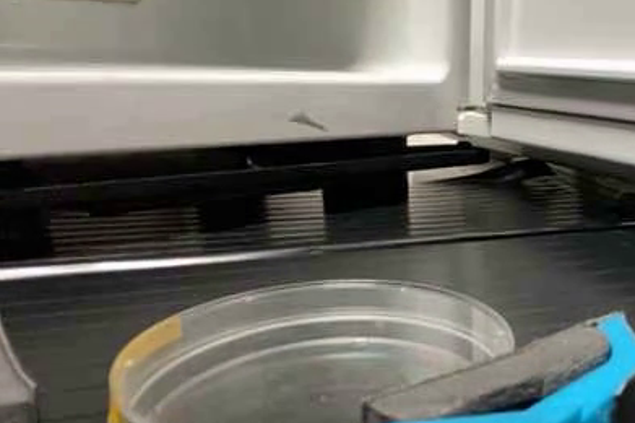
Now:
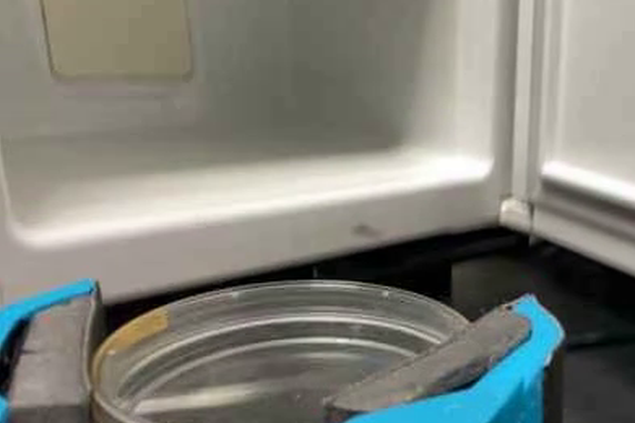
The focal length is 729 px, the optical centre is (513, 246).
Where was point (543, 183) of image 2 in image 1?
[499, 78]
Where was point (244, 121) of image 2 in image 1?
[199, 53]
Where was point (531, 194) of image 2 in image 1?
[489, 96]
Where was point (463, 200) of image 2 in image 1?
[418, 101]
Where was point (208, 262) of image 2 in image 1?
[126, 132]
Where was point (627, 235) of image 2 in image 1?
[587, 117]
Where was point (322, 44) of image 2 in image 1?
out of view
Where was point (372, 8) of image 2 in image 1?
out of view
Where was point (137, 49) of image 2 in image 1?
out of view
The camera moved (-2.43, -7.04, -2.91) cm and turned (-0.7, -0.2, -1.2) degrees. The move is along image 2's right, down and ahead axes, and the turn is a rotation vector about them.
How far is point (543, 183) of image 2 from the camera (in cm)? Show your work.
Same point in image 1: (499, 78)
Lens distortion: small
Corrected for the turn = (499, 78) rotated by (0.7, 0.2, 1.2) degrees = (505, 68)
Parallax in y = 68 - 183 = -115 px
Pixels from centre = 68 - 246 = -178 px
Depth = (focal length * move down - pixels from centre * move ahead) / parallax = (729 * (-7.04) - (-178) * (-2.91)) / (-115) = (-5132.16 - 517.98) / (-115) = -5650.14 / (-115) = 49.1 cm
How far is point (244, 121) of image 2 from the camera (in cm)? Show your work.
Same point in image 1: (199, 53)
Lens distortion: small
Corrected for the turn = (199, 53) rotated by (0.7, 0.2, 1.2) degrees = (205, 37)
Parallax in y = 37 - 121 = -84 px
Pixels from centre = 37 - 246 = -209 px
Depth = (focal length * move down - pixels from centre * move ahead) / parallax = (729 * (-7.04) - (-209) * (-2.91)) / (-84) = (-5132.16 - 608.19) / (-84) = -5740.35 / (-84) = 68.3 cm
